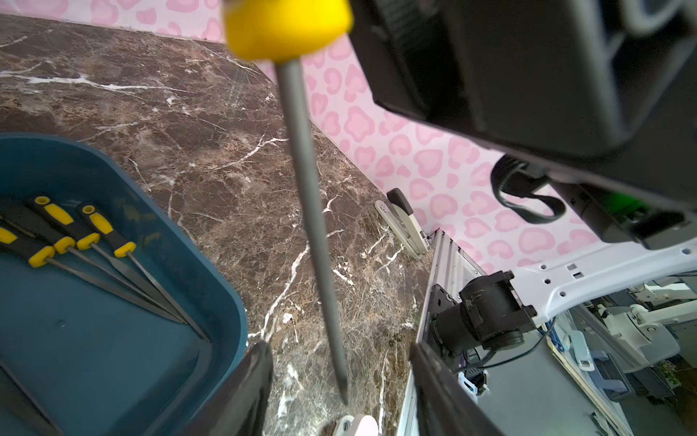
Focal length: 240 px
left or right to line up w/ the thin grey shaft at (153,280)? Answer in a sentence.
Aligning the TCP with the thin grey shaft at (153,280) requires a shift to the left.
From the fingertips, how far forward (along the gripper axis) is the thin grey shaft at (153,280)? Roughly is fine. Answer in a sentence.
Projected onto the approach axis, the distance from the fingertips to the thin grey shaft at (153,280) comes to 12 centimeters.
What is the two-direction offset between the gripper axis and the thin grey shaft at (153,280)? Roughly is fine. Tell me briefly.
It's 18 centimeters left and 7 centimeters down.
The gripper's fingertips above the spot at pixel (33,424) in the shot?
Yes.
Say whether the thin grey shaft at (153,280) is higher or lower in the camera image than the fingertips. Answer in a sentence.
In the camera image, the thin grey shaft at (153,280) appears higher than the fingertips.
